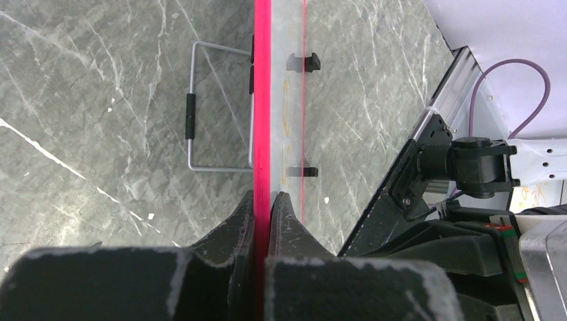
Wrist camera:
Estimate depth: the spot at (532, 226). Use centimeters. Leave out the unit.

16.3

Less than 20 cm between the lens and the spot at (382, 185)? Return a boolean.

false

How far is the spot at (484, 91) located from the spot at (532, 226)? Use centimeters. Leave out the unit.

62.7

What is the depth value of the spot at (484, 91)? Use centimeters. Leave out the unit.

66.9

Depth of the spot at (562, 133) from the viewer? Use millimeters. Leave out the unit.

672

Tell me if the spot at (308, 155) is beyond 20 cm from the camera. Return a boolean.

true

